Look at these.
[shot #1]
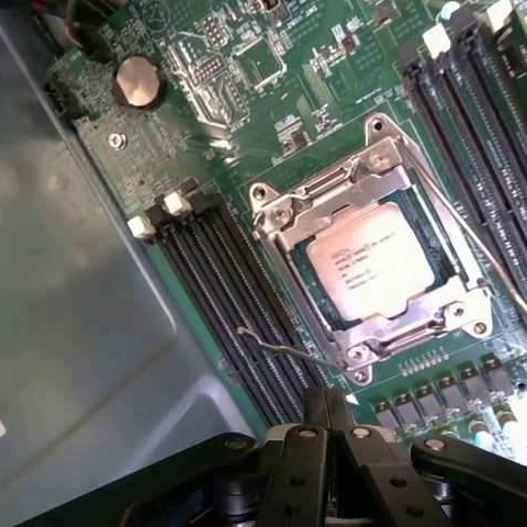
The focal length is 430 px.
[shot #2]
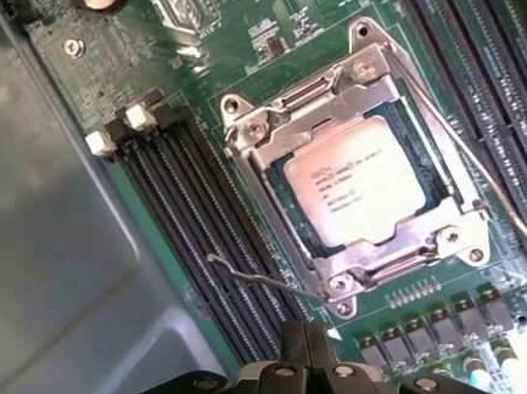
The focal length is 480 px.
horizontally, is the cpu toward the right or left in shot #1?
right

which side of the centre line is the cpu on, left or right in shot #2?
right

